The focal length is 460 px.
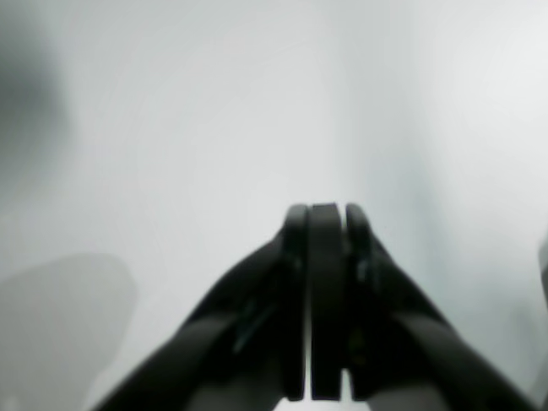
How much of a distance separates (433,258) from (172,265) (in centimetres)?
13.4

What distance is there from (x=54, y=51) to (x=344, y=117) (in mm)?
135

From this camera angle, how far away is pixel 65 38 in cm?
21.3

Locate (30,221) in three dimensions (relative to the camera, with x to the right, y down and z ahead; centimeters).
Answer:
(-9.7, 0.7, 19.5)

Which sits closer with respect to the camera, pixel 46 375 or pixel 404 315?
pixel 404 315

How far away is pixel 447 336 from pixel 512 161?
0.751 feet

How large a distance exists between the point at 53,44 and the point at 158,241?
0.313ft

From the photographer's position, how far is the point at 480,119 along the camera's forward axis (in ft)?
0.869

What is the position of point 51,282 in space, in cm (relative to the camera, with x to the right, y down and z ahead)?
(-8.8, 3.1, 19.2)

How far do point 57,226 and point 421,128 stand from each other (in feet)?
0.611

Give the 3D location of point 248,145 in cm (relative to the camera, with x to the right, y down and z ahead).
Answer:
(-1.1, -2.8, 22.4)

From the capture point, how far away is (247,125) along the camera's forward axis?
22.6cm

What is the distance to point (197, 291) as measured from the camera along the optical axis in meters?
0.204

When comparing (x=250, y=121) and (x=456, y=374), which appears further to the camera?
(x=250, y=121)

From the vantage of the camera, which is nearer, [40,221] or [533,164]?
[40,221]

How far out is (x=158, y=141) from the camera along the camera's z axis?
214 millimetres

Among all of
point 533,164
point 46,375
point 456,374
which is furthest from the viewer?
point 533,164

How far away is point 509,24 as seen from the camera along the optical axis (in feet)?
0.938

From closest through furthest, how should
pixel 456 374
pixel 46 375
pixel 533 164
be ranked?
1. pixel 456 374
2. pixel 46 375
3. pixel 533 164

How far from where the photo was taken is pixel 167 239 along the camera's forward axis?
0.677ft

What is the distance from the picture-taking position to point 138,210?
0.676 feet

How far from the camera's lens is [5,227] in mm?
192
